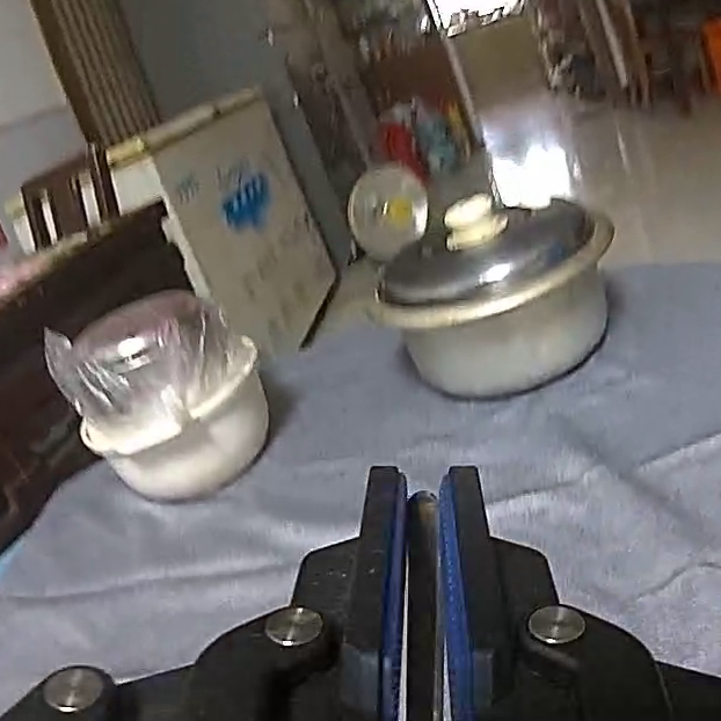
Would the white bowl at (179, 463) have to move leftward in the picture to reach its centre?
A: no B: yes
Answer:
A
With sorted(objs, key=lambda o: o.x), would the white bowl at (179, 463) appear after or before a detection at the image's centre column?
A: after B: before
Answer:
B
